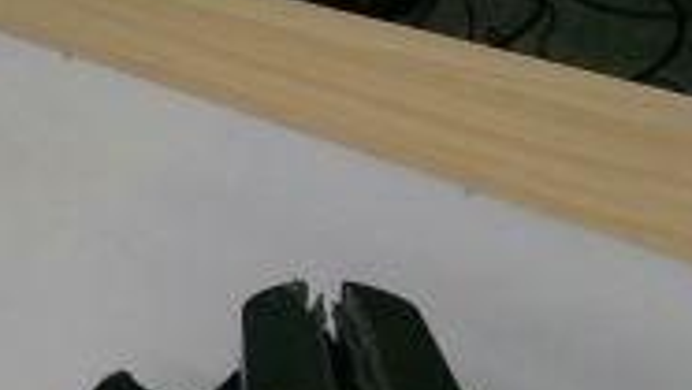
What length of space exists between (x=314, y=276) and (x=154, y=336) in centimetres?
5.6

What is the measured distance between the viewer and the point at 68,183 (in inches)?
12.14

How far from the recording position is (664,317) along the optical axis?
9.57 inches

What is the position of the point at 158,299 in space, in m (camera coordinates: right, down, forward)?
(-0.063, 0.035, 0.264)

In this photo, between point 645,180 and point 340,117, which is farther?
point 340,117

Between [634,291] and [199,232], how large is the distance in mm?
142

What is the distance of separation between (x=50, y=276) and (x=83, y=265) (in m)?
0.013

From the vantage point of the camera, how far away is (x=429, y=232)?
27.3 centimetres

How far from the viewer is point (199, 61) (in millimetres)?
391

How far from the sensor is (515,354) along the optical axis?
0.781 feet

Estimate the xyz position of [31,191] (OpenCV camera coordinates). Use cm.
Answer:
(-12.4, -0.2, 30.8)

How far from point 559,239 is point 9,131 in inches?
8.87

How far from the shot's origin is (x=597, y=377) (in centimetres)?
23.1

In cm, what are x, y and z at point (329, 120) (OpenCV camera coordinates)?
(-0.8, -3.1, 35.1)

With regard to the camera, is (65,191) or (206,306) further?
(65,191)

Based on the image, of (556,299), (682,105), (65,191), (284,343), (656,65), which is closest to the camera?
(284,343)

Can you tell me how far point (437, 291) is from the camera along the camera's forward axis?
10.09 inches

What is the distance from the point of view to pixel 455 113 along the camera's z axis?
34.6cm

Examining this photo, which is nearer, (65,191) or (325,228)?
(325,228)

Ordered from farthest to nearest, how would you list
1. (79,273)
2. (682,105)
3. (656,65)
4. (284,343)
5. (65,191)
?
(656,65) > (682,105) > (65,191) > (79,273) > (284,343)

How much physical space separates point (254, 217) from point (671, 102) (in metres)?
0.170

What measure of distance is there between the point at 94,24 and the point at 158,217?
17.7cm

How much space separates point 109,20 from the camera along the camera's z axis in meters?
0.425
